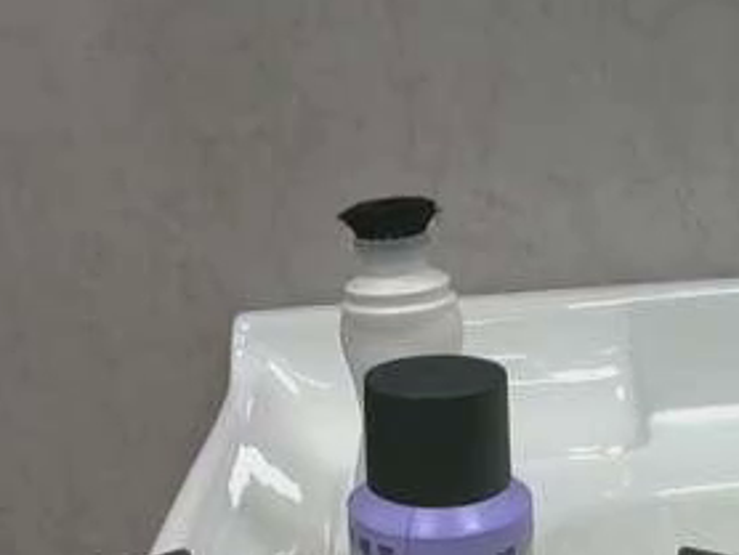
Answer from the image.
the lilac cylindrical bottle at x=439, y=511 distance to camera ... 230mm.
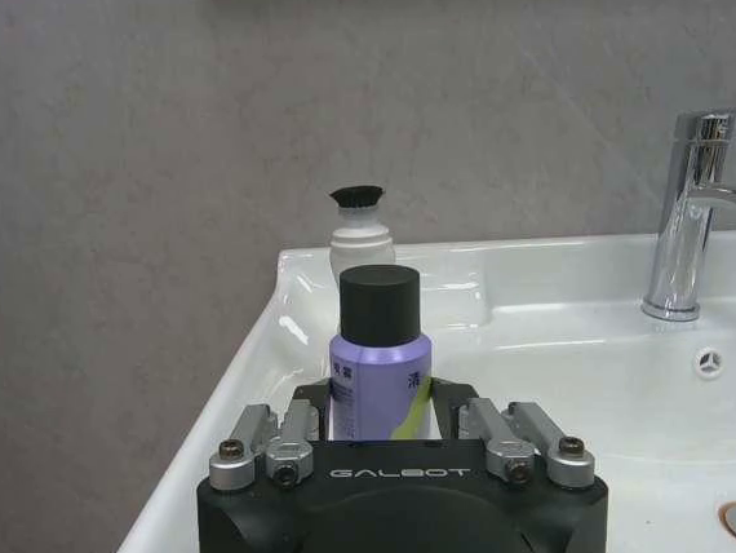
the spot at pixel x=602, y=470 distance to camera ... 436mm.
